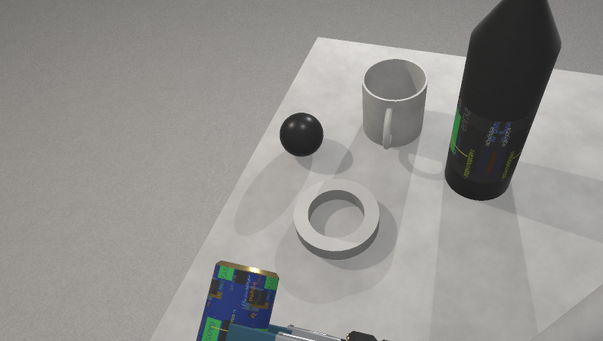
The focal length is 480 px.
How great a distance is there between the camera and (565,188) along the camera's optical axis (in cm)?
65.3

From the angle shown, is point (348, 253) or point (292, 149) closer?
point (348, 253)

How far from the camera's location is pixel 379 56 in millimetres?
864

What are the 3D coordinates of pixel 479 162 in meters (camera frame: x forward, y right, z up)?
(0.598, 0.220, 0.010)

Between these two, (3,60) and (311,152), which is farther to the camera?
(3,60)

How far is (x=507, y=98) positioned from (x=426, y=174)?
0.677 ft

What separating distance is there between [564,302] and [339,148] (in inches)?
14.13

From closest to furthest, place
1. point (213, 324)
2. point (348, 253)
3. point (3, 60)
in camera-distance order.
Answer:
1. point (213, 324)
2. point (348, 253)
3. point (3, 60)

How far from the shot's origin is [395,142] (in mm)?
722

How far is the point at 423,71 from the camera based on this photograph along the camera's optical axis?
2.254 ft

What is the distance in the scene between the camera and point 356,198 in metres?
0.659

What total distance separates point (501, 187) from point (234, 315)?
397mm

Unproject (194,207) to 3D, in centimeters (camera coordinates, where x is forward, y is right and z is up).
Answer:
(163.9, -36.8, -12.7)

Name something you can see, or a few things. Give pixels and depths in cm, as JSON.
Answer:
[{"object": "mug", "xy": [400, 113], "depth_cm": 67.3}, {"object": "ball", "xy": [301, 134], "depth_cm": 69.1}]

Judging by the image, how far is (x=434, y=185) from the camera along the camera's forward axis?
0.681 m

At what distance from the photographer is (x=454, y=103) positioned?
0.773m

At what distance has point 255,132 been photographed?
71.68 inches

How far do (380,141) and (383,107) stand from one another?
0.074 m
